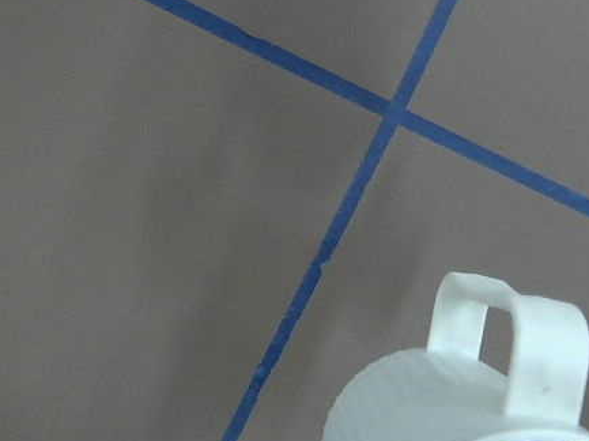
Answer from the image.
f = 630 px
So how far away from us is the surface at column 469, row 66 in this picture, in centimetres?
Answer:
about 37.2 centimetres
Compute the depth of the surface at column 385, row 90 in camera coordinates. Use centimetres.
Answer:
about 37.4 centimetres
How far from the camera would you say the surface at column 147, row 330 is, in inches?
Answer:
about 15.7 inches
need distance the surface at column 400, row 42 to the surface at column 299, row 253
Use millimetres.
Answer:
about 138 millimetres
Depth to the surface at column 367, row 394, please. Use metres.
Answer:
about 0.199 metres
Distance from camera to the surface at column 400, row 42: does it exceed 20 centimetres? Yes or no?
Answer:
yes
